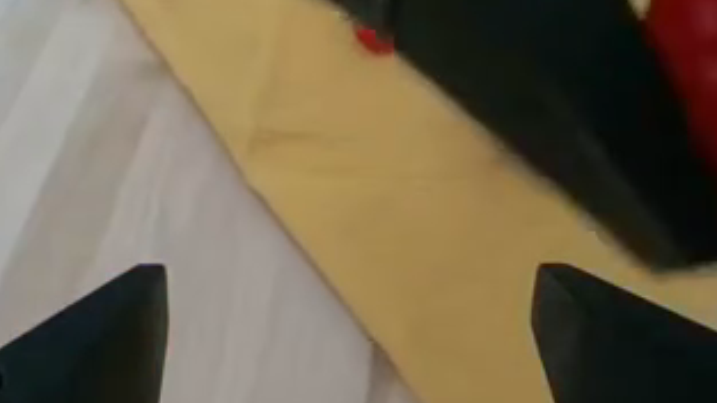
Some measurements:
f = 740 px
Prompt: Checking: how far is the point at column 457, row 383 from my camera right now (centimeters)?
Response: approx. 28.8 centimeters

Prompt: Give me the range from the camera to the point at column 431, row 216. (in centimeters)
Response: approx. 33.6 centimeters

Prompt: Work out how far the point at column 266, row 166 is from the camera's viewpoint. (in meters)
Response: approx. 0.365 meters

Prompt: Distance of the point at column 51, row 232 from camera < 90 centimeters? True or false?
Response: true

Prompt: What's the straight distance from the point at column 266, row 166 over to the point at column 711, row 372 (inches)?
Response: approx. 11.9 inches

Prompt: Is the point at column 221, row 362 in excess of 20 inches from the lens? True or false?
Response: false

